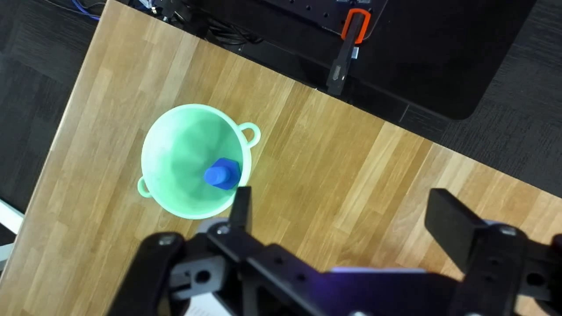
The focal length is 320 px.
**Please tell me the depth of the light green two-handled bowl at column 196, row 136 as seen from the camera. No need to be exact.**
0.49 meters.

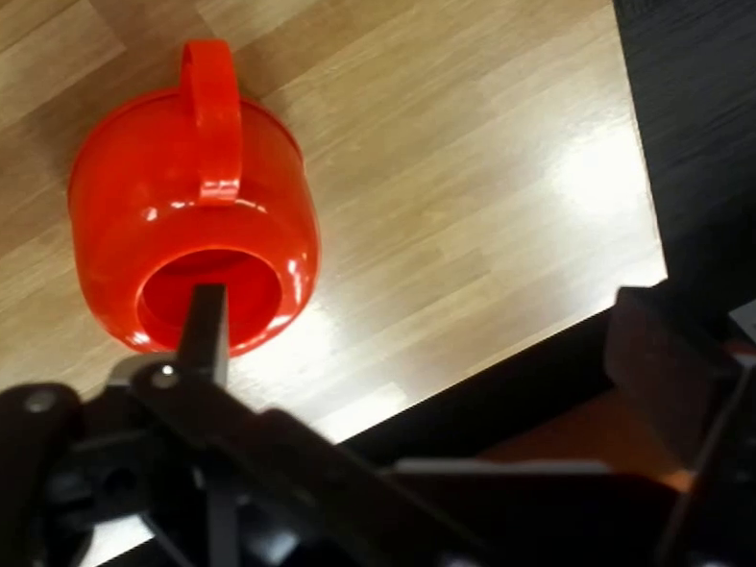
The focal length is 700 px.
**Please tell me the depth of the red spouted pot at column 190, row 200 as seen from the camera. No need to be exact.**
0.27 meters.

